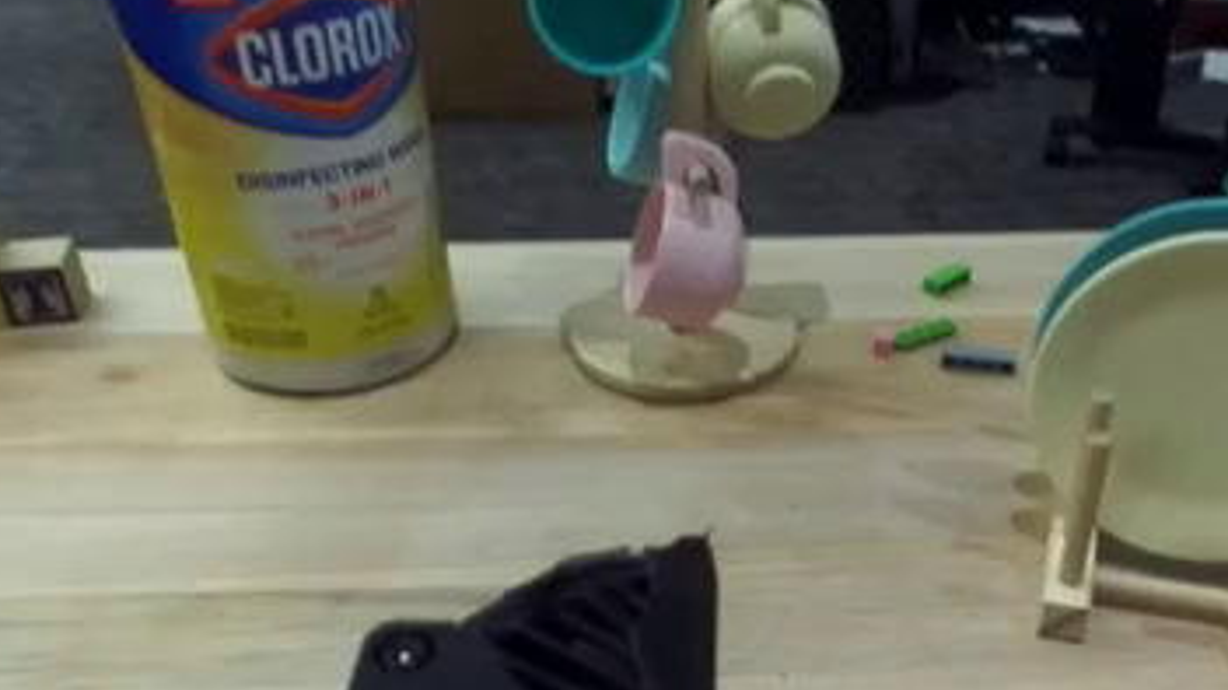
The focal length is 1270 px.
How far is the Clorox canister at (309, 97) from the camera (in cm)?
47.6
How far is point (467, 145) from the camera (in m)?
3.071
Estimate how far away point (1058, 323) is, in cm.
41.5
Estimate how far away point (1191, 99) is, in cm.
317.3
